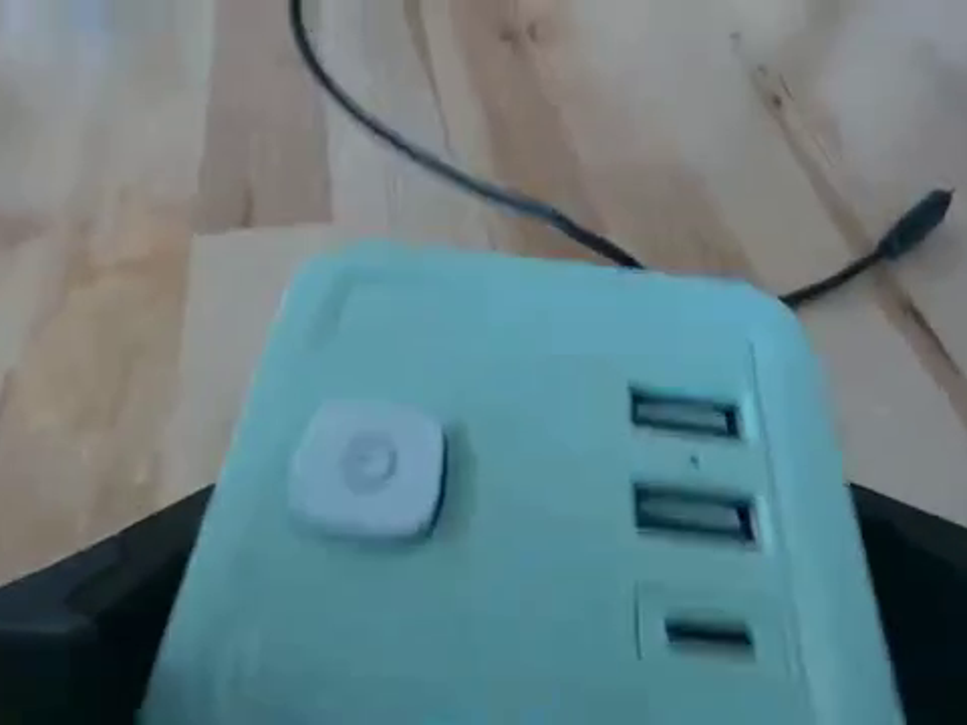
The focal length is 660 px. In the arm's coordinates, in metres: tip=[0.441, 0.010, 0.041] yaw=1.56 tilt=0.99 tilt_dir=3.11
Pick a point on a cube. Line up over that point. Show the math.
Cube: pixel (514, 544)
Where the gripper would land: (519, 481)
Gap right in the image ≈ -0.005 m
Gap up in the image ≈ -0.026 m
Image right, in the arm's axes = (cos(yaw), sin(yaw)) = (cos(1.56), sin(1.56)) = (0.011, 1.000)
Image up, in the arm's axes = (-sin(yaw), cos(yaw)) = (-1.000, 0.011)
Move = gap right · image right + gap up · image up = -0.005 · (0.011, 1.000) + (-0.026) · (-1.000, 0.011) = (0.026, -0.005) m
Goal = tip + move = (0.441, 0.010) + (0.026, -0.005) = (0.467, 0.005) m
Length of the move = √(0.026² + (-0.005)²) = 0.026 m
Lined up before the move (within 0.02 m)? 0.026 ≥ 0.02, so no
